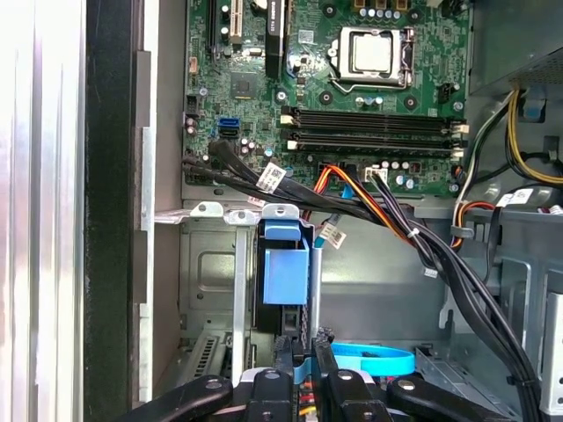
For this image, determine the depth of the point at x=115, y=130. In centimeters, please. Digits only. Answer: 14.1
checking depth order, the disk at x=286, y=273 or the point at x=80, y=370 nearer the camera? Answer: disk at x=286, y=273
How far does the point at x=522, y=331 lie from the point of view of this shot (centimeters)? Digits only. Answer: 23.1
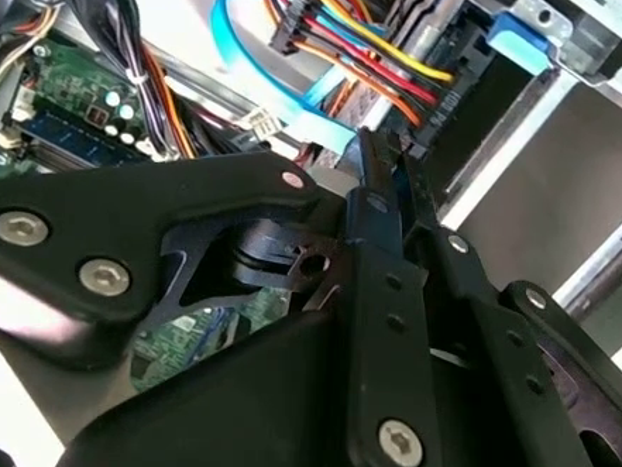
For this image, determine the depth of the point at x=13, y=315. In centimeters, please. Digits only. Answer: 6.8
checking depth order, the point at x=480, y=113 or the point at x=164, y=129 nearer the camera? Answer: point at x=480, y=113
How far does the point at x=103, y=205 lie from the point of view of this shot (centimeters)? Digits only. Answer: 8.2
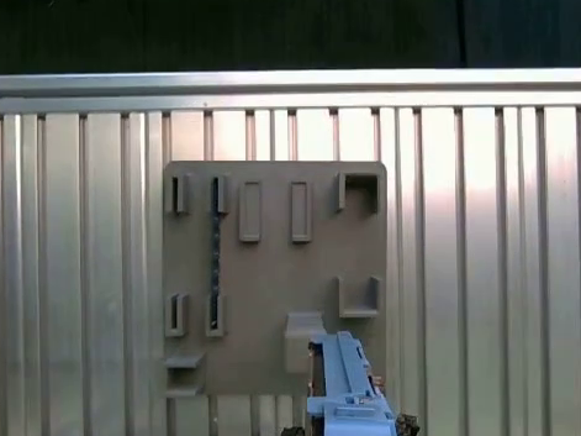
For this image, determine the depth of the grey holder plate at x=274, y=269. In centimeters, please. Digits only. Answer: 44.9
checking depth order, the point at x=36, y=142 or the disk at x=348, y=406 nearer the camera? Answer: disk at x=348, y=406
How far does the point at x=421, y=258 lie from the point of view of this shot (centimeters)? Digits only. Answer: 45.5
